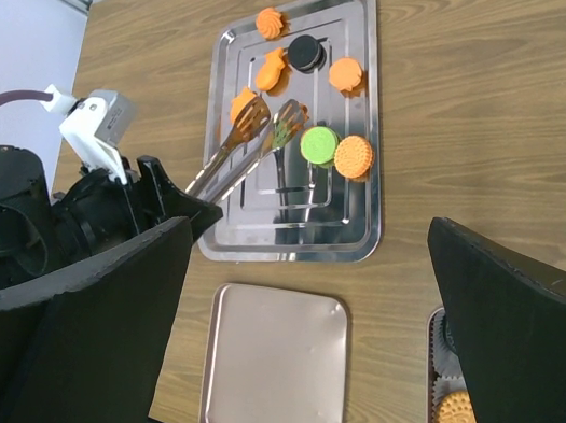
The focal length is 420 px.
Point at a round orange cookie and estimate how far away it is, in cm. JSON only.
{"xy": [354, 157], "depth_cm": 47.6}
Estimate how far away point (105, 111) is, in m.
0.335
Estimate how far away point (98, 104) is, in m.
0.338
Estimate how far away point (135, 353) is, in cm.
8.5
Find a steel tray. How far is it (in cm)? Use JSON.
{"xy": [306, 213], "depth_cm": 51.3}
